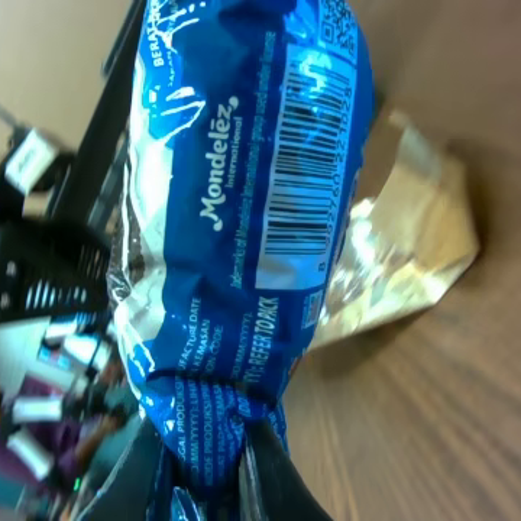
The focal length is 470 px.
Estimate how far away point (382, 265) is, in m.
0.296
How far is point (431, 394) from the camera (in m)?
0.241
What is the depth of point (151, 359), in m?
0.078
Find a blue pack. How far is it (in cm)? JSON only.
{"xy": [253, 110], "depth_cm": 7.0}
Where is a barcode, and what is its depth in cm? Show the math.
Location: (304, 207)
Endpoints: (292, 288), (325, 55)
Size in the image = √((325 - 292)² + (288 - 55)²) = 235 px
True size ≈ 3.7 cm
Distance = focal length · true size / size in the image = 470 · 3.7 / 235 = 7.4 cm
